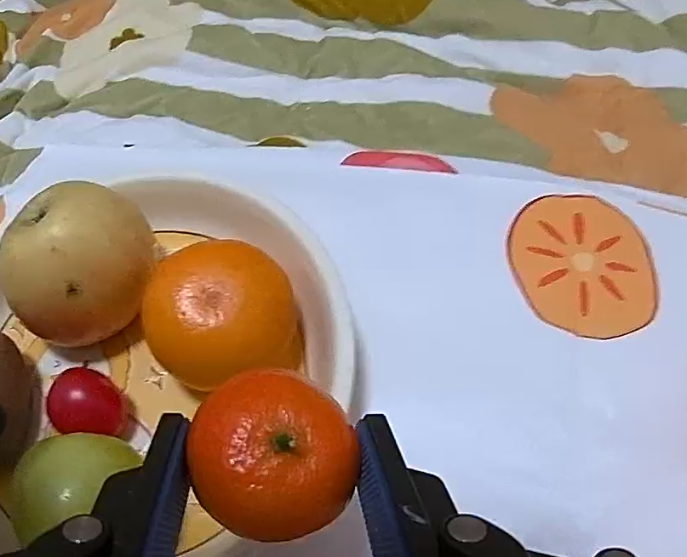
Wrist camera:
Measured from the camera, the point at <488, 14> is 62 cm away.
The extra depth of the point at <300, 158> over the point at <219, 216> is 7 cm.
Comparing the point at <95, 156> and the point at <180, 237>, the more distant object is the point at <95, 156>.
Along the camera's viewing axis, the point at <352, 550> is 17 cm out.
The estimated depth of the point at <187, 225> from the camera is 24 cm.
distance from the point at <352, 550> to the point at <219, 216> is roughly 15 cm
